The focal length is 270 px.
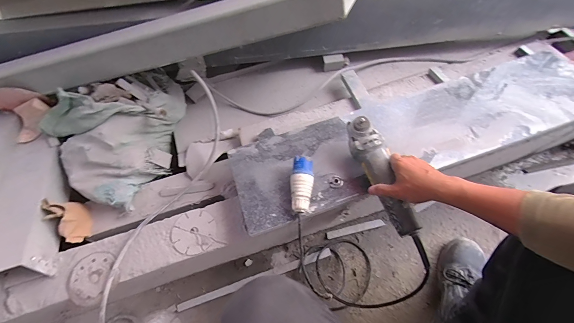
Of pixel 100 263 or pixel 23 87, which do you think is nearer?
pixel 100 263

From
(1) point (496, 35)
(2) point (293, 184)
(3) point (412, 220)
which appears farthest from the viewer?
(1) point (496, 35)

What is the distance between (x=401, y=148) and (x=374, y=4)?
0.38 metres

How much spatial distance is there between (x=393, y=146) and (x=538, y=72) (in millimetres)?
452

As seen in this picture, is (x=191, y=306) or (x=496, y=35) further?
(x=496, y=35)

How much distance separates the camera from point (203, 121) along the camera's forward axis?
2.655 feet

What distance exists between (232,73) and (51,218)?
0.59 m

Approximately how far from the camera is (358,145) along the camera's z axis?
0.57 meters

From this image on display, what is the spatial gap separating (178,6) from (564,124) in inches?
41.10

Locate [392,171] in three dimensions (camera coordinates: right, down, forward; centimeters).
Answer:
(20.2, 1.9, 51.8)

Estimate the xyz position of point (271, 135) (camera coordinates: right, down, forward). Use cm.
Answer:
(-4.0, -6.7, 69.9)

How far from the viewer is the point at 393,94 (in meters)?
0.77

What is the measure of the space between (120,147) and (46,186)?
0.631 ft

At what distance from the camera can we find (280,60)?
0.86 meters

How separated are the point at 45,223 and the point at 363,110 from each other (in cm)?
78.9

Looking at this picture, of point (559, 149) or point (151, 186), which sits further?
point (559, 149)

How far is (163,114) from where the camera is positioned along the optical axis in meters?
0.68

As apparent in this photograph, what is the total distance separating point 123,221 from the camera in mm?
681

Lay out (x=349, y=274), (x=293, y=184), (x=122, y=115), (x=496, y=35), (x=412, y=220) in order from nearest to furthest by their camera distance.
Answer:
(x=412, y=220)
(x=293, y=184)
(x=122, y=115)
(x=349, y=274)
(x=496, y=35)

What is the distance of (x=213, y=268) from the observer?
2.526 feet

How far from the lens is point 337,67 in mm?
856

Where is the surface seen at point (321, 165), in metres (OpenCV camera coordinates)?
(0.079, 0.009, 0.624)

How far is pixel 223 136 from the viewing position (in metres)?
0.76
